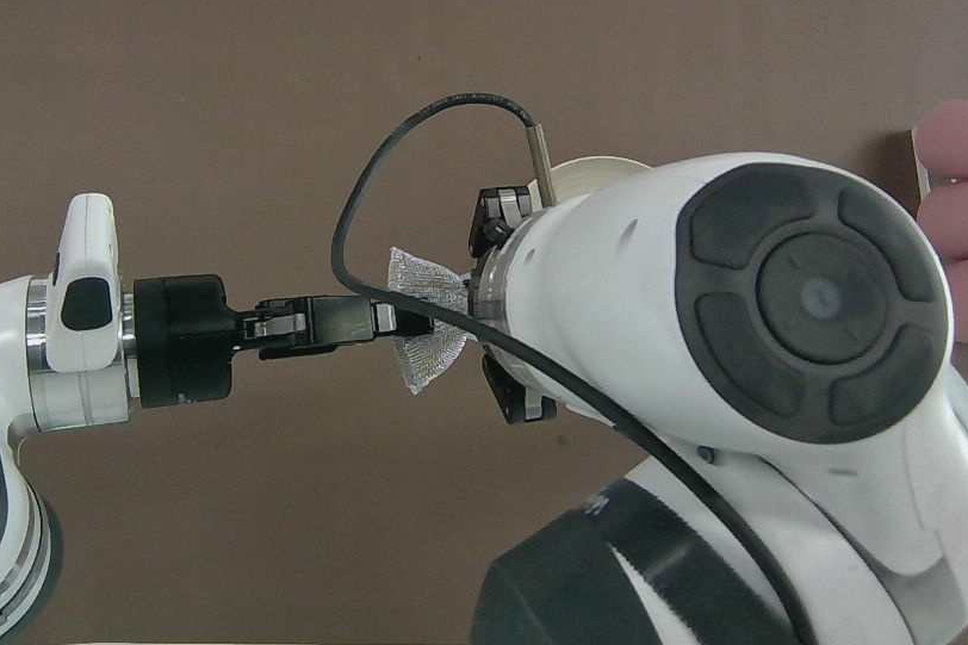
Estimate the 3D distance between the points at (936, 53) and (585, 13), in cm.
37.9
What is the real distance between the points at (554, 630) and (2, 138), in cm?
83.1
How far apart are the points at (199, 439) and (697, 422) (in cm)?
70.8
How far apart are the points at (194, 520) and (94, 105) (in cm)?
44.6
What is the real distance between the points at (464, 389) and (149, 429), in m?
0.327
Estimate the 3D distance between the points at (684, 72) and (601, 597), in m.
0.746
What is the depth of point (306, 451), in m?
0.837
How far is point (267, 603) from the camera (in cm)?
81.5
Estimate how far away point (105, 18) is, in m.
0.883
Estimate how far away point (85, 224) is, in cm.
41.3
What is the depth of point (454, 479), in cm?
83.3
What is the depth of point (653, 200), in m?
0.222
